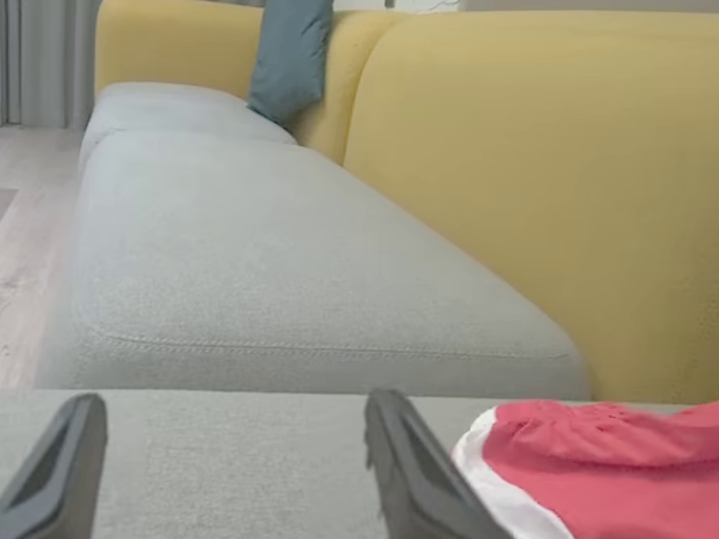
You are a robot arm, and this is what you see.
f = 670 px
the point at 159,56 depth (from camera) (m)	2.64
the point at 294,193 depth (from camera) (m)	1.06
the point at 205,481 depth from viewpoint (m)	0.32
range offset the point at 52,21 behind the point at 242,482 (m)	2.89
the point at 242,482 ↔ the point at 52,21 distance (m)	3.50
